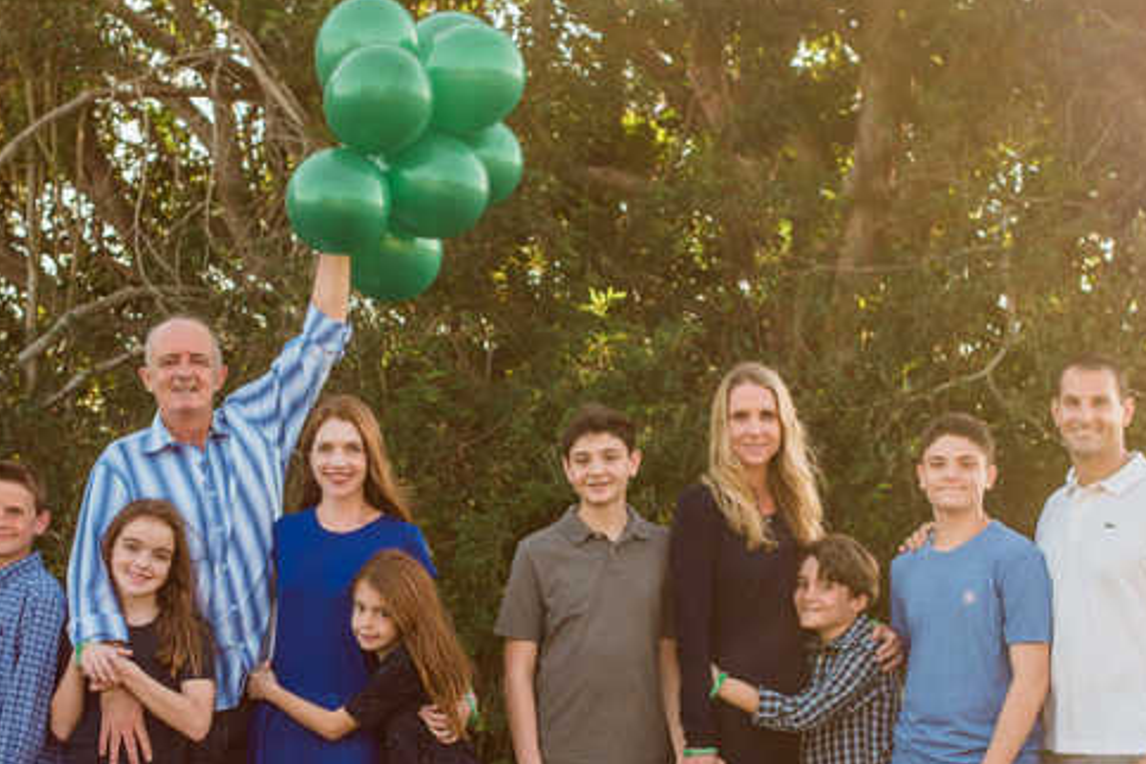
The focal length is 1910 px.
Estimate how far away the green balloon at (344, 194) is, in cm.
531.2
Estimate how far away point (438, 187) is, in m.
5.426
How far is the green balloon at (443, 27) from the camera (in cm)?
558.2
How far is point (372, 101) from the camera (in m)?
5.234
